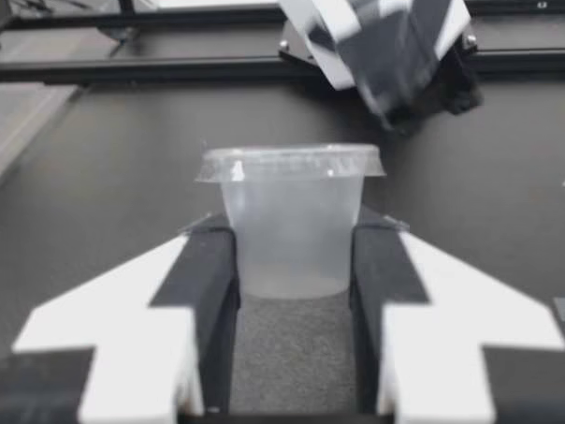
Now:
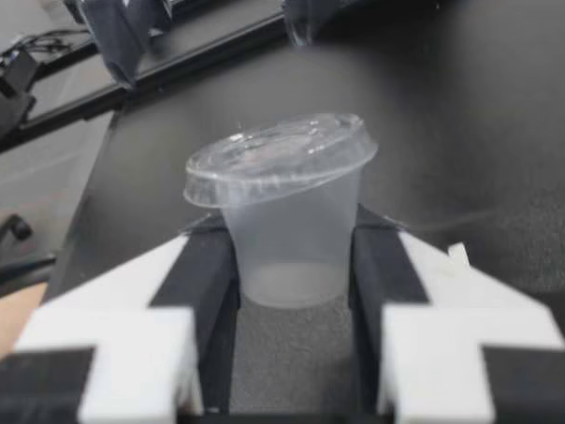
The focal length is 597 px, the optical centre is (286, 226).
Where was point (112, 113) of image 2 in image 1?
[75, 88]
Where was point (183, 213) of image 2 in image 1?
[122, 205]
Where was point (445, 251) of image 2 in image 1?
hidden
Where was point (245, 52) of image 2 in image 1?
[226, 80]
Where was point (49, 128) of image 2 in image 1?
[3, 79]
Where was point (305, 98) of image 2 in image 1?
[273, 140]
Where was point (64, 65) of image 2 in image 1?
[38, 26]
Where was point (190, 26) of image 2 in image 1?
[179, 37]
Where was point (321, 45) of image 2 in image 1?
[300, 99]
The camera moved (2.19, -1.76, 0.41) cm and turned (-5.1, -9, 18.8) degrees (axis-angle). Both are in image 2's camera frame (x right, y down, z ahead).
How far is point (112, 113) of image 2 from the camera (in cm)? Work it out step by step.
In image 1: (75, 88)
Lens distortion: small
With the camera's turn undone = (75, 88) rotated by (5.1, 9, -18.8) degrees = (131, 99)
Parallax in x = 131 - 112 = 19 px
Pixels from centre = 131 - 286 = -155 px
Depth = (focal length * move right - pixels from centre * move ahead) / parallax = (597 * 2.19 - (-155) * 0.41) / 19 = (1307.43 - (-63.55)) / 19 = 1370.98 / 19 = 72.2 cm
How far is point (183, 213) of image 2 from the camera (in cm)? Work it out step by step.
In image 1: (122, 205)
Lens distortion: small
With the camera's turn undone = (122, 205) rotated by (5.1, 9, -18.8) degrees = (211, 191)
Parallax in x = 211 - 183 = 28 px
Pixels from centre = 211 - 286 = -75 px
Depth = (focal length * move right - pixels from centre * move ahead) / parallax = (597 * 2.19 - (-75) * 0.41) / 28 = (1307.43 - (-30.75)) / 28 = 1338.18 / 28 = 47.8 cm
